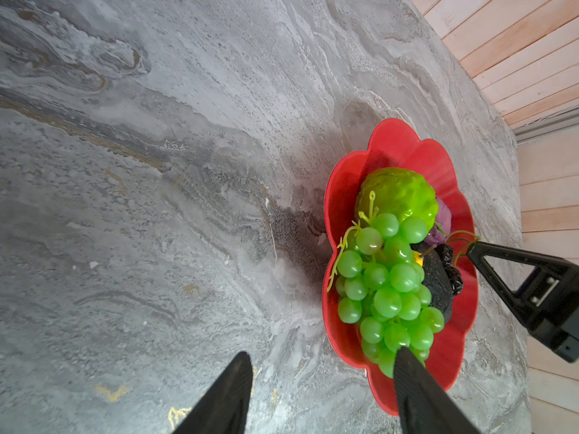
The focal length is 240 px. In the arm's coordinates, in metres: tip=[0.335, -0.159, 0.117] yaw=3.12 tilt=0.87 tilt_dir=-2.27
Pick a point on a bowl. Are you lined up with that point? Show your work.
Bowl: at (407, 147)
Where the gripper would land if lowered straight down: (233, 320)
Offset right in the picture ≈ 0.156 m
Offset up in the picture ≈ 0.152 m
Picture right, in the arm's axes = (cos(yaw), sin(yaw)) = (cos(3.12), sin(3.12)) = (-1.000, 0.022)
Picture up, in the arm's axes = (-sin(yaw), cos(yaw)) = (-0.022, -1.000)
Move = offset right * picture right + offset up * picture up = 0.156 * (-1.000, 0.022) + 0.152 * (-0.022, -1.000) = (-0.159, -0.149) m
New position = tip + move = (0.335, -0.159) + (-0.159, -0.149) = (0.176, -0.308) m
Distance to move = sqrt((-0.159)^2 + (-0.149)^2) = 0.218 m
Lined up (within 0.02 m)? 0.218 >= 0.02, so no
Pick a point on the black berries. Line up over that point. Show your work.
Black berries: at (454, 275)
Where the gripper would land if lowered straight down: (233, 320)
Offset right in the picture ≈ 0.226 m
Offset up in the picture ≈ 0.027 m
Picture right, in the arm's axes = (cos(yaw), sin(yaw)) = (cos(3.12), sin(3.12)) = (-1.000, 0.022)
Picture up, in the arm's axes = (-sin(yaw), cos(yaw)) = (-0.022, -1.000)
Move = offset right * picture right + offset up * picture up = 0.226 * (-1.000, 0.022) + 0.027 * (-0.022, -1.000) = (-0.227, -0.022) m
New position = tip + move = (0.335, -0.159) + (-0.227, -0.022) = (0.108, -0.181) m
Distance to move = sqrt((-0.227)^2 + (-0.022)^2) = 0.228 m
Already lined up (within 0.02 m)? 0.228 >= 0.02, so no
